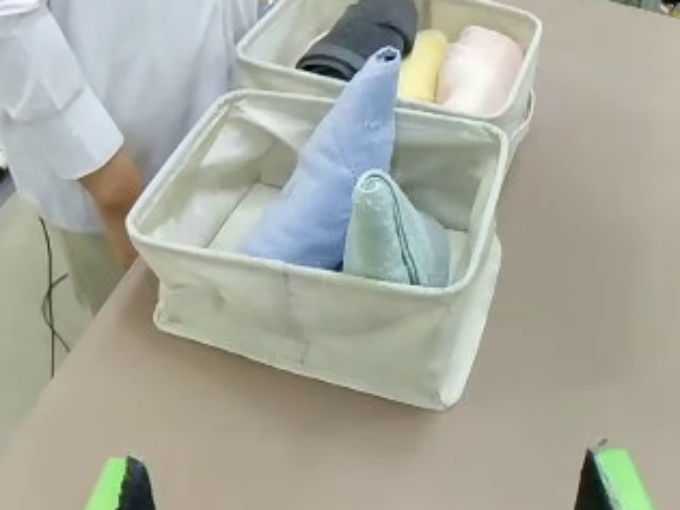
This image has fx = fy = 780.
the spot at pixel [605, 119] distance from lens:
917 millimeters
the spot at pixel [42, 286] depth:
1896 millimeters
line length the spot at pixel [134, 27] to the spot at pixel [642, 148]:
590 millimeters
the spot at pixel [428, 16] z-depth:
876 millimeters
depth of the spot at pixel [642, 148]:
878 millimeters
